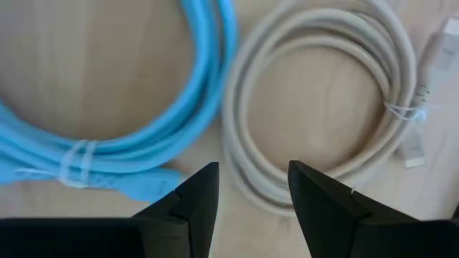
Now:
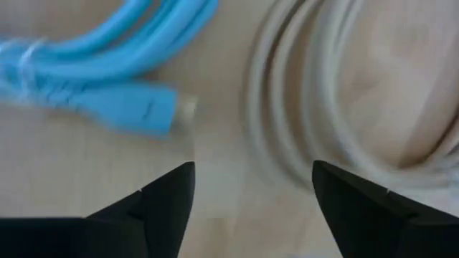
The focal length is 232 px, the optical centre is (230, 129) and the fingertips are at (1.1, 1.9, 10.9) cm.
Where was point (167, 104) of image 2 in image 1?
[174, 182]
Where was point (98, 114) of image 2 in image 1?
[128, 192]
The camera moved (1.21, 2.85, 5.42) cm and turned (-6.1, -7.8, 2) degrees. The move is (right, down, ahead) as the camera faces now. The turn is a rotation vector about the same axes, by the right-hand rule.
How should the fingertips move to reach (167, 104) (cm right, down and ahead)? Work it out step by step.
Match in image 1: (174, 182)
Lens distortion: small
With the camera's turn undone = (174, 182) rotated by (6.1, 7.8, -2) degrees = (209, 157)
Shift in y = 157 − 104 = 53 px
Pixels from centre = 157 − 129 = 28 px
Depth = (focal length × move down − pixels from centre × move ahead) / shift = (232 × 2.85 − 28 × 5.42) / 53 = (661.2 − 151.76) / 53 = 509.44 / 53 = 9.6 cm
Right of the camera = (x − centre x) × depth / focal length = (167 − 230) × 9.6 / 232 = -2.6 cm
Down from the camera = (y − centre y) × depth / focal length = (104 − 129) × 9.6 / 232 = -1.0 cm
Offset = (right, down, depth) − fingertips = (-2.6, -1.0, 9.6) − (1.1, 1.9, 10.9) = (-3.7, -2.9, -1.3) cm
Is that point where the fingertips would close? no
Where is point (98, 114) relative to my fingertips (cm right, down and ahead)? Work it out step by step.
Match in image 1: (128, 192)
Lens distortion: small
With the camera's turn undone = (128, 192) rotated by (6.1, 7.8, -2) degrees = (167, 167)
Shift in x = 167 − 98 = 69 px
Pixels from centre = 167 − 230 = -63 px
Depth = (focal length × move right − pixels from centre × move ahead) / shift = (232 × 1.21 − (-63) × 5.42) / 69 = (280.72 − (-341.46)) / 69 = 622.18 / 69 = 9.0 cm
Right of the camera = (x − centre x) × depth / focal length = (98 − 230) × 9.0 / 232 = -5.1 cm
Down from the camera = (y − centre y) × depth / focal length = (114 − 129) × 9.0 / 232 = -0.6 cm
Offset = (right, down, depth) − fingertips = (-5.1, -0.6, 9.0) − (1.1, 1.9, 10.9) = (-6.2, -2.5, -1.9) cm
Is that point where the fingertips would close? no
